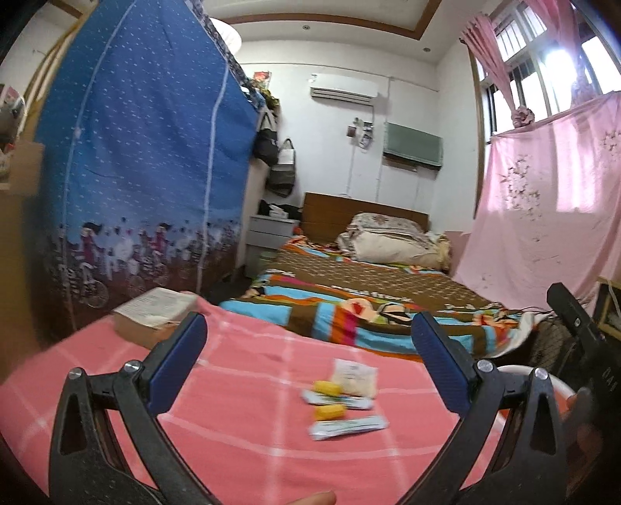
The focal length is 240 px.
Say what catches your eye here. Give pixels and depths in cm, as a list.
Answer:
- pink checked table (241, 420): 17.9 cm

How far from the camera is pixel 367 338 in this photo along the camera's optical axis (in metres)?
0.60

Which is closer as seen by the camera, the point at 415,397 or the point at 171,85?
the point at 415,397

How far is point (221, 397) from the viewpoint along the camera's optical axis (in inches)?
7.94

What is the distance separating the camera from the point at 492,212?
136.4 centimetres

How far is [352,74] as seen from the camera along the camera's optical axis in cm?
238.5

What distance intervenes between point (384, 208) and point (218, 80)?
6.755ft

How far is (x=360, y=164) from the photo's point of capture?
2539 mm

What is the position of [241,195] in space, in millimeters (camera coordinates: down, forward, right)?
(-398, 1727, -486)

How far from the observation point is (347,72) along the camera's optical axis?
2.38 meters

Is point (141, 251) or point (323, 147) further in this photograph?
point (323, 147)

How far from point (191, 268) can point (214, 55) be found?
112.4 cm

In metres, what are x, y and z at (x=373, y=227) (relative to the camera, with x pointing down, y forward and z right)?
(-0.183, 2.094, 0.604)

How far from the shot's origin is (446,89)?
6.853ft

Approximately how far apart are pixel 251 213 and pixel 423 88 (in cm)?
270.9

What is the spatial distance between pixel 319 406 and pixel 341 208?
2409 mm

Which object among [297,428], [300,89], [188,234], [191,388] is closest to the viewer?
[297,428]

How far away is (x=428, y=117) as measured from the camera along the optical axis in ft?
7.83
